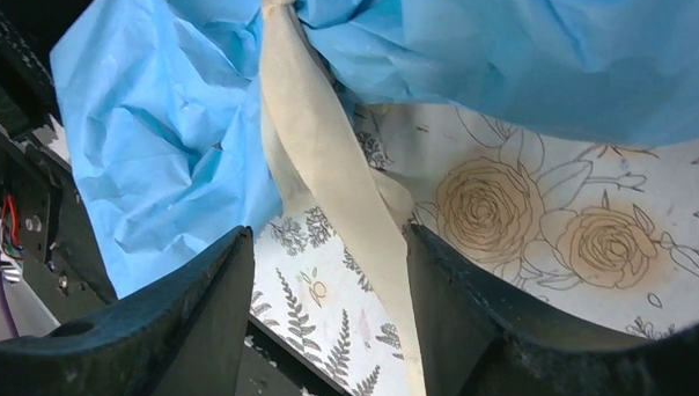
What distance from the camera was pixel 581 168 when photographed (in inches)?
6.45

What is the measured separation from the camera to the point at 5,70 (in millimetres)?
196

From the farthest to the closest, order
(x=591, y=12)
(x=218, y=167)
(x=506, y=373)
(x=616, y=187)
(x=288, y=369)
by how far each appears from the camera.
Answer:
(x=288, y=369) → (x=218, y=167) → (x=616, y=187) → (x=591, y=12) → (x=506, y=373)

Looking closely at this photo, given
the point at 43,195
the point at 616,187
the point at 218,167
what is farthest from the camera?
the point at 43,195

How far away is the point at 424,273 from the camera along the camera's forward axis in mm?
124

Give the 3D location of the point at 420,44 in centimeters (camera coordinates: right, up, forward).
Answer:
(1.8, 3.8, 12.3)

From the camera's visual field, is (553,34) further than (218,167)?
No

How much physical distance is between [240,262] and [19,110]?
140mm

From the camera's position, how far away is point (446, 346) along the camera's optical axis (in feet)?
0.336

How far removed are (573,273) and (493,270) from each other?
27 mm

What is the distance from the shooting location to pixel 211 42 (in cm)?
18.0

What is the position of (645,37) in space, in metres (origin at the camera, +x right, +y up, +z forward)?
(0.057, 0.031, 0.097)

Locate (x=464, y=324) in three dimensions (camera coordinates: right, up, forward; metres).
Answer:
(0.020, -0.022, 0.087)

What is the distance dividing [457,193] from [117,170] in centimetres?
13.9

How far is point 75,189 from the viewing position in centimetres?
36.9

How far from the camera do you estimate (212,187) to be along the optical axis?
0.203 m

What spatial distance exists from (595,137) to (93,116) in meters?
0.187

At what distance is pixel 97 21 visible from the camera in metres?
0.192

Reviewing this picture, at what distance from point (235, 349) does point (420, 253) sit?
5.2 centimetres

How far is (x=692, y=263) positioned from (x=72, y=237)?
387mm

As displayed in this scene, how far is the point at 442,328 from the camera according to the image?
105 millimetres

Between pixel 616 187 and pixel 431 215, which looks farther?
pixel 431 215

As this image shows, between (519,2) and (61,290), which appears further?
(61,290)
